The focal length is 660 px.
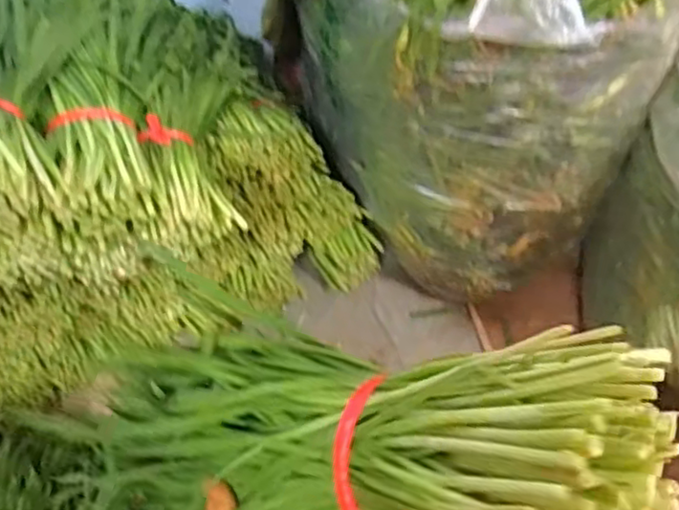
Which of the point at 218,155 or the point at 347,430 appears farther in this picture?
the point at 218,155

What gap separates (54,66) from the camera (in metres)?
0.654

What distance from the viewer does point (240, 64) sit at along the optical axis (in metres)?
0.859

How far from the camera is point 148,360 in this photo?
0.483m

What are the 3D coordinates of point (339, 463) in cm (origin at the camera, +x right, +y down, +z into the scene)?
(-0.1, 10.0, 31.4)

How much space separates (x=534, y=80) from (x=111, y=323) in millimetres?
590

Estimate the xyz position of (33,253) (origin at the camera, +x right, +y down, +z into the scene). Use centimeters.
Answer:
(-29.1, -0.2, 59.0)

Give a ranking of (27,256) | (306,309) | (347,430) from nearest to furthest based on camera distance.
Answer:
(347,430), (27,256), (306,309)

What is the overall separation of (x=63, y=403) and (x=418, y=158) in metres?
0.578

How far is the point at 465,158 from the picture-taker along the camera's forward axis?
0.771 metres

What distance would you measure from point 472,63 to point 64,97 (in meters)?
0.408

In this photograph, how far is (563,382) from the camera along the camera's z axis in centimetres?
28.1

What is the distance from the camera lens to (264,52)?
3.519ft

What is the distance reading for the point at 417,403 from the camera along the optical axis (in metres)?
0.307

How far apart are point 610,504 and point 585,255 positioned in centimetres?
74.7

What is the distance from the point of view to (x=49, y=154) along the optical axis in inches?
22.49

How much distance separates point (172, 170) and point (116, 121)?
0.245ft

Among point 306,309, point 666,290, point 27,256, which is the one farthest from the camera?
point 306,309

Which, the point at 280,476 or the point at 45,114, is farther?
the point at 45,114

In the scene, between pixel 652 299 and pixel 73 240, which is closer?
pixel 73 240

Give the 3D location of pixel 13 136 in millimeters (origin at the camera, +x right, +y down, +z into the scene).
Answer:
(-290, -106, 551)

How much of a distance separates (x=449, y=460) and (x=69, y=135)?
0.489 meters

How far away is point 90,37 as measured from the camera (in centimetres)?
70.1
